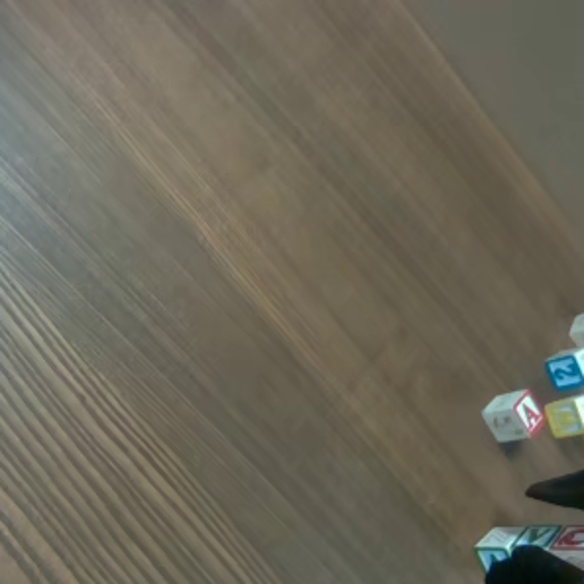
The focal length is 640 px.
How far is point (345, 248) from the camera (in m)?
0.496
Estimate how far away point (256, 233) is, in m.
0.459
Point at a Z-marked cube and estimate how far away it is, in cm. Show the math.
Location: (514, 411)
Edge pixels: (491, 428), (538, 404)
Size in pixels = √((538 − 491)² + (428 − 404)²) = 53 px
Real size ≈ 4.1 cm
Distance from the camera = focal length × real size / size in pixels = 640 × 4.1 / 53 = 49.5 cm
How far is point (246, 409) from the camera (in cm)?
41.8
